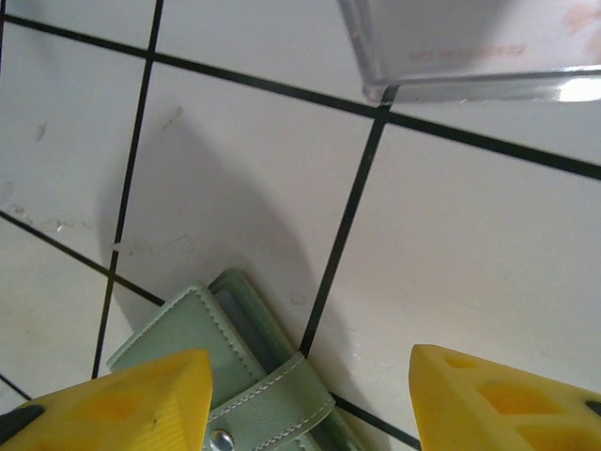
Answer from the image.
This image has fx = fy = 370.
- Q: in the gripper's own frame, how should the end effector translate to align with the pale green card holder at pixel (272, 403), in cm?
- 1.1 centimetres to the left and 3.4 centimetres down
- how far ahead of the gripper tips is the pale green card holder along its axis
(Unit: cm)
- approx. 1.6 centimetres
